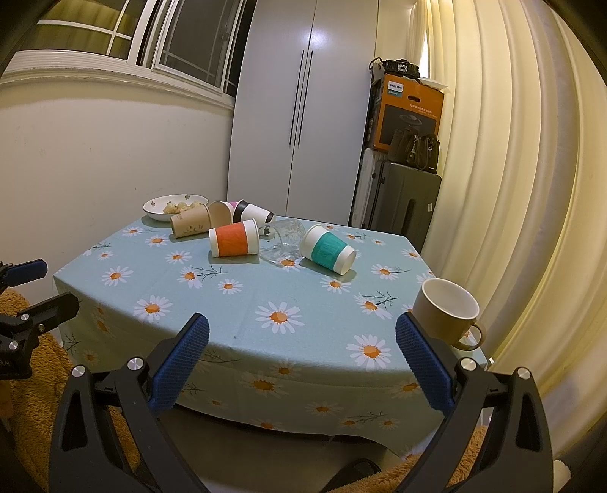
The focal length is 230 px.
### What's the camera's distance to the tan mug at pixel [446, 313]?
approximately 24.3 centimetres

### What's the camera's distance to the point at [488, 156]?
approximately 75.6 centimetres

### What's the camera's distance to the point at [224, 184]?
approximately 177.5 centimetres

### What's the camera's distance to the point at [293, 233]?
approximately 49.2 centimetres

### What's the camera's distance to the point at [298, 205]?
approximately 180.8 centimetres

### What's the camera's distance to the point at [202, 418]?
approximately 47.5 centimetres

